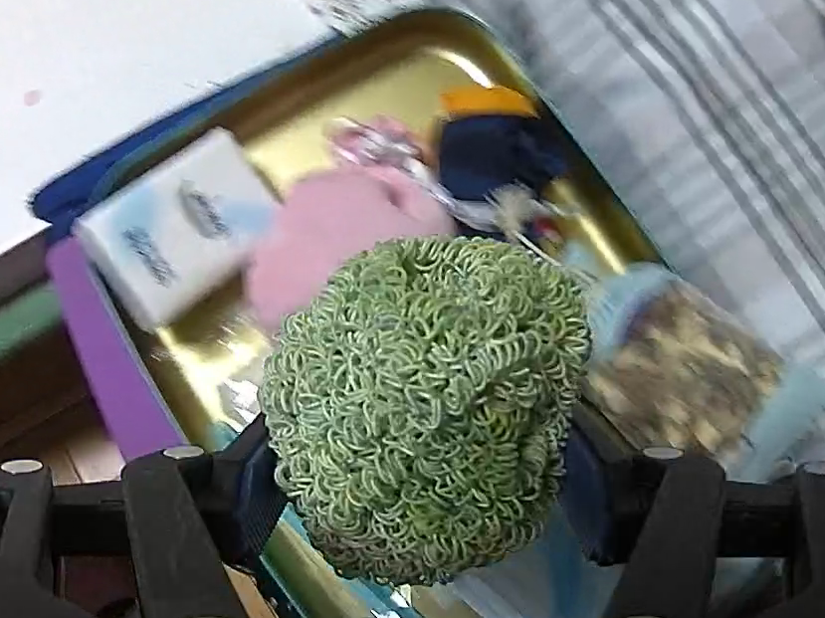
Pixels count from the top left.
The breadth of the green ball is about 2 inches.
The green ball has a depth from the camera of 4 inches.
